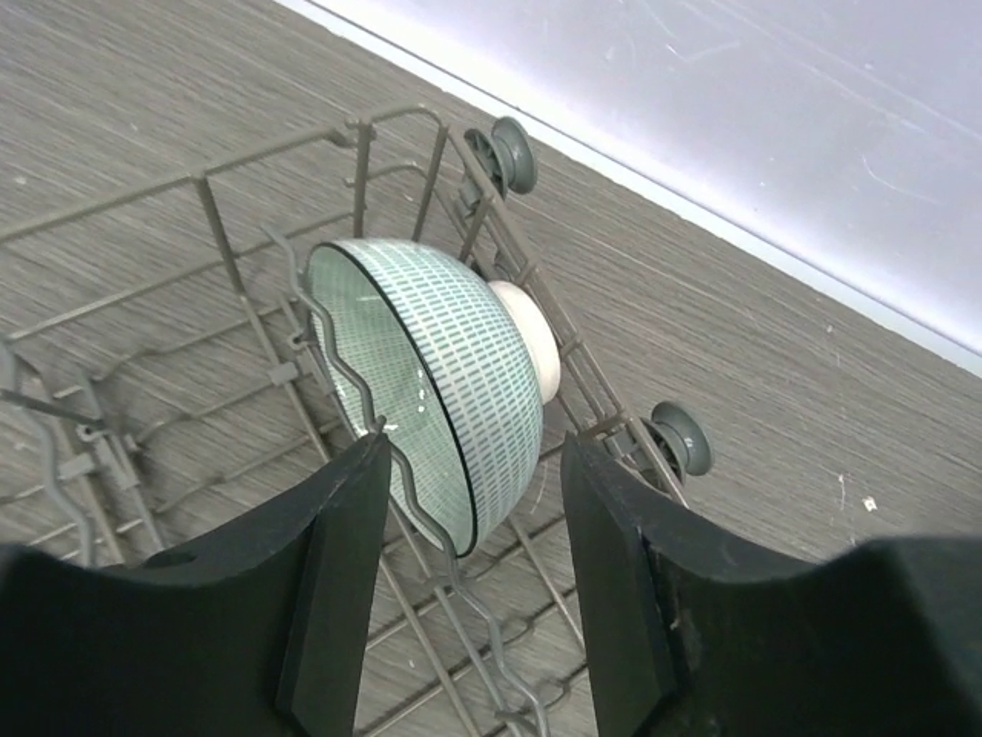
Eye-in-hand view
Compute the distance from the fingertips to the blue patterned bowl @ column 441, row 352. Answer in inches. Tell me briefly.
Roughly 1.0 in.
